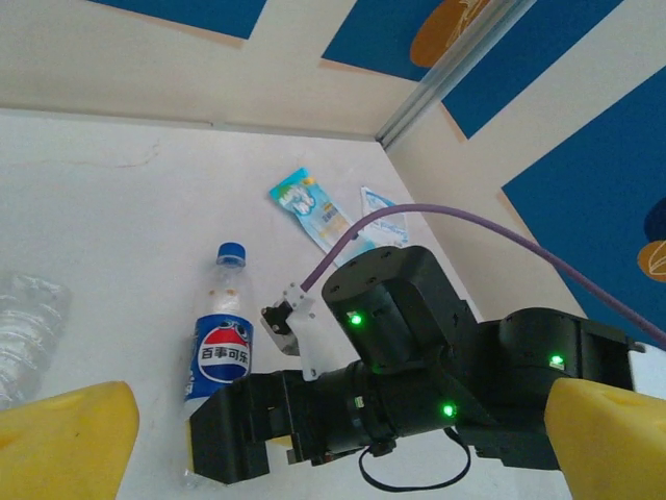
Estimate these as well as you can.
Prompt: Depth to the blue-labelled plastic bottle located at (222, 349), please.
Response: 36.3 cm

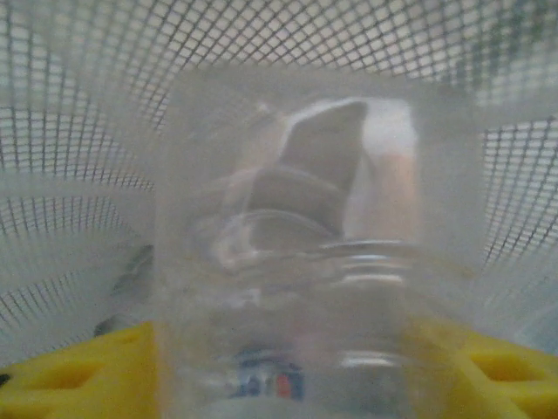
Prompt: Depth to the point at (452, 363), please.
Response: 6.9 cm

